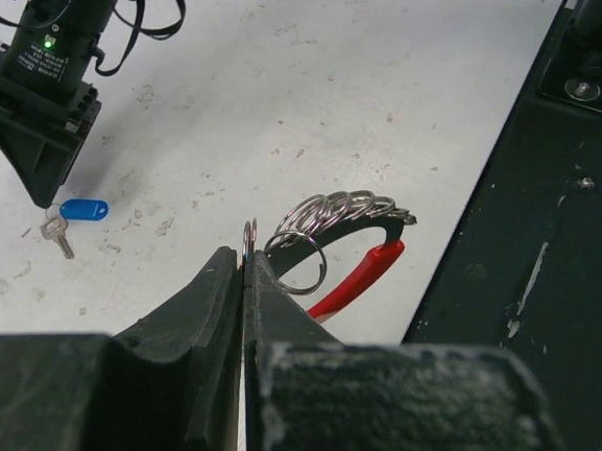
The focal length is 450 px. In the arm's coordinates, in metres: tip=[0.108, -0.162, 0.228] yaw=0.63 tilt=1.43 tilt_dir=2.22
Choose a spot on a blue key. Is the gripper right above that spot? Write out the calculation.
Blue key: pixel (87, 210)
Where the gripper would land: (285, 379)
Gap right in the picture ≈ -0.189 m
Gap up in the picture ≈ 0.155 m
Picture right, in the arm's axes = (cos(yaw), sin(yaw)) = (cos(0.63), sin(0.63)) = (0.808, 0.589)
Picture up, in the arm's axes = (-sin(yaw), cos(yaw)) = (-0.589, 0.808)
Move = gap right · picture right + gap up · picture up = -0.189 · (0.808, 0.589) + 0.155 · (-0.589, 0.808) = (-0.244, 0.014) m
New position = tip + move = (0.108, -0.162) + (-0.244, 0.014) = (-0.136, -0.148) m
Distance to move = √((-0.244)² + 0.014²) = 0.244 m
Lined up (within 0.02 m)? 0.244 ≥ 0.02, so no
